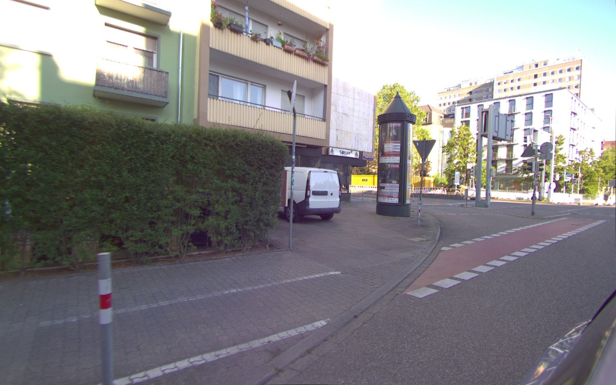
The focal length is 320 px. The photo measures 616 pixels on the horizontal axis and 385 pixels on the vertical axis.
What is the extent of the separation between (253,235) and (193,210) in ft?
4.84

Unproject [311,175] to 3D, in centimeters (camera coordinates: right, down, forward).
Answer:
(25, -43, 1030)

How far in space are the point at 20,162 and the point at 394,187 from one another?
12.4 m

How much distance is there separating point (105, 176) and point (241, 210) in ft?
7.92

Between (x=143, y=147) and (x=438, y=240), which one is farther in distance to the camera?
(x=438, y=240)

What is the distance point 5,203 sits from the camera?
442 cm

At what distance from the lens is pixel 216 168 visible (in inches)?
237

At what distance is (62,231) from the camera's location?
4769mm

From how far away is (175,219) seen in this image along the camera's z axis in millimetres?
5849

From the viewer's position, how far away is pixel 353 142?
880 inches

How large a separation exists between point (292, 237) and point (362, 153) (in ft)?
54.7

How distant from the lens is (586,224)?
42.6 ft

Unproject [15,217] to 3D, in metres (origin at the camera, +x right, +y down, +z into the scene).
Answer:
(-3.99, 0.37, 4.40)

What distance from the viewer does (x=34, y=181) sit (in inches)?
177

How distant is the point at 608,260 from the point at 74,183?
9.93m

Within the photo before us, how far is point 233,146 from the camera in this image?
605cm

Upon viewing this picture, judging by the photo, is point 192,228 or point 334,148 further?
point 334,148

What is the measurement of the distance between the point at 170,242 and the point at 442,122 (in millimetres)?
72934

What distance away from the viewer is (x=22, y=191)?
4.46 metres

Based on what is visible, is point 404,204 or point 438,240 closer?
point 438,240

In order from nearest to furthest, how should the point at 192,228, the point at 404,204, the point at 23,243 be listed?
1. the point at 23,243
2. the point at 192,228
3. the point at 404,204

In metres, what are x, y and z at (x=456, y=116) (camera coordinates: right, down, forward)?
(32.37, -14.66, 67.51)

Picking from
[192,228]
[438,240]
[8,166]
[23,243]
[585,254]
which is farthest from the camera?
[438,240]
